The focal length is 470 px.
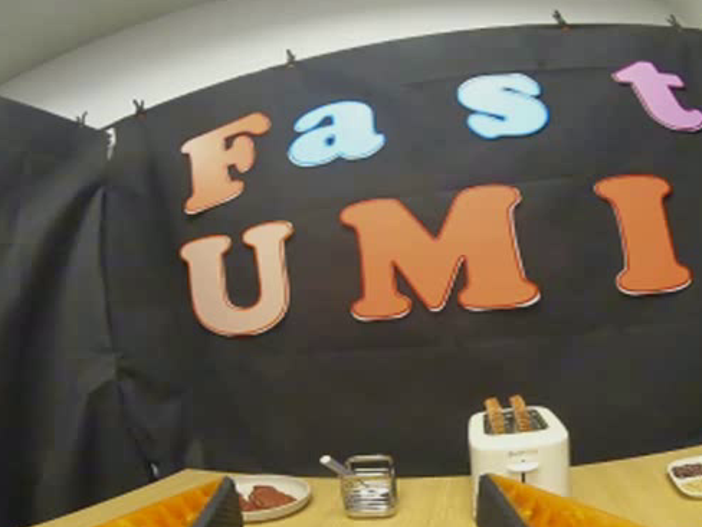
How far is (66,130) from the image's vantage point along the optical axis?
1.13 meters

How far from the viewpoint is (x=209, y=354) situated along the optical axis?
103.3 centimetres

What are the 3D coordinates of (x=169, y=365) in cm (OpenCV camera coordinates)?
(-44.5, 27.5, 106.2)

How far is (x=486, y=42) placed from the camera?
0.94 m

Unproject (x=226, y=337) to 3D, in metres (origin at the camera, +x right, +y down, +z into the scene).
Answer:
(-0.281, 0.188, 1.024)

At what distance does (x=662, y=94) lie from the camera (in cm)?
79.5

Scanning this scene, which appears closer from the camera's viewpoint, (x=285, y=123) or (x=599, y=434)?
(x=599, y=434)

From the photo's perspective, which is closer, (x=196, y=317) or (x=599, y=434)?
(x=599, y=434)

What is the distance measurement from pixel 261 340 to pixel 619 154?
875 millimetres

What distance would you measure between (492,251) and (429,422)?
0.40m

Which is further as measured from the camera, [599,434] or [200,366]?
[200,366]

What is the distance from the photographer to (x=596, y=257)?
2.617 ft

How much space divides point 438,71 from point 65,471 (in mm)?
1367

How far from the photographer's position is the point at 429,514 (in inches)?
23.61

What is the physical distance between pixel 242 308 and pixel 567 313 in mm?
676

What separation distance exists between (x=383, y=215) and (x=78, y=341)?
2.701 feet

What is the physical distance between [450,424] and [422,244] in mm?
402

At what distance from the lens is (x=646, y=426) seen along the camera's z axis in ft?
2.33

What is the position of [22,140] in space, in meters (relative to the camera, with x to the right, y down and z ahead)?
(-0.858, -0.409, 0.989)

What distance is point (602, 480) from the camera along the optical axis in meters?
0.59

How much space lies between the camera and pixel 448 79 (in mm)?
948
